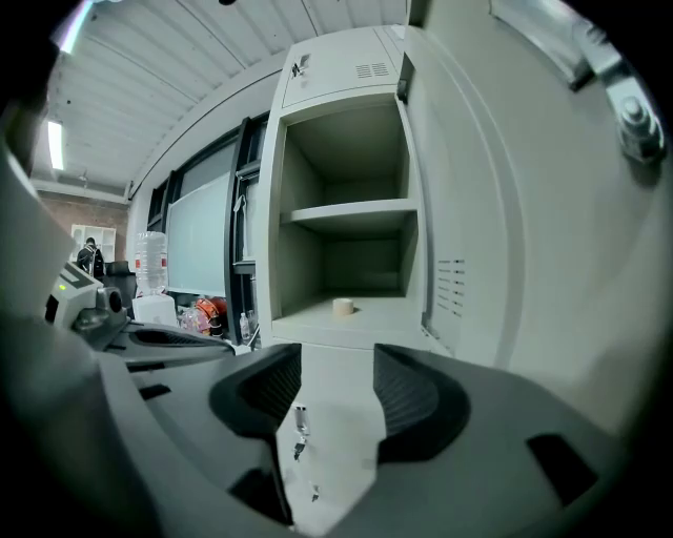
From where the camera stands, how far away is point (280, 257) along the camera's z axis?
1.073 feet

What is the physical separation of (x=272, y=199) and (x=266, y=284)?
15.4 cm

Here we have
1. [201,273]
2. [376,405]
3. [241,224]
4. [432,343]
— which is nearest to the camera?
[432,343]

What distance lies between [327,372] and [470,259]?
0.256 m

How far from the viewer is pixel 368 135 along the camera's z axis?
1.129 feet

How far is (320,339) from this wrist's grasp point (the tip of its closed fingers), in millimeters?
146

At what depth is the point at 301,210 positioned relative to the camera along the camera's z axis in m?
0.306

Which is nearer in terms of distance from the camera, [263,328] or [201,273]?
[263,328]

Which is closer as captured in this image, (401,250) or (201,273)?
(401,250)

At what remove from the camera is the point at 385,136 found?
13.60 inches

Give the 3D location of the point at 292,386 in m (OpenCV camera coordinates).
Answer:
(-0.027, 0.073, 0.082)

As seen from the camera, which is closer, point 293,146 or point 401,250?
point 293,146

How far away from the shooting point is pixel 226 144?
135.7 centimetres

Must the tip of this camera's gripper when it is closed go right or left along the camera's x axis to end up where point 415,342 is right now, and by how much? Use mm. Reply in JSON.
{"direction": "right", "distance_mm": 121}

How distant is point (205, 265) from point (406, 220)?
1.847m

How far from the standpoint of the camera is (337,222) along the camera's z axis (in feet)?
1.127

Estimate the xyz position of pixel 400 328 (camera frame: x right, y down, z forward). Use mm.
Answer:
(96, 93, 221)

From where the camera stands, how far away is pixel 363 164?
49.4 centimetres

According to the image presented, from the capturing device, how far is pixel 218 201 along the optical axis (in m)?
1.319

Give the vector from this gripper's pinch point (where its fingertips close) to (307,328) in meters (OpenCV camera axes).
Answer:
(-0.039, 0.046, 0.136)

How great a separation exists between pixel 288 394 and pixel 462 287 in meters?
0.164

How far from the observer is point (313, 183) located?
0.527 m

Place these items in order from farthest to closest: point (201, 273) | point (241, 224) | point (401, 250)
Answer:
point (201, 273) → point (241, 224) → point (401, 250)

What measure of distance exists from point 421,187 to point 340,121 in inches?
10.61

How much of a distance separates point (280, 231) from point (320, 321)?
0.202 m

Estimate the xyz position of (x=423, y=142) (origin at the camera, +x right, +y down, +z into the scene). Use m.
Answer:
(0.122, -0.175, 0.173)

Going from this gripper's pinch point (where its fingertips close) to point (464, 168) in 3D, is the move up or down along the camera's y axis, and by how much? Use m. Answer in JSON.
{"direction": "up", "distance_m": 0.134}
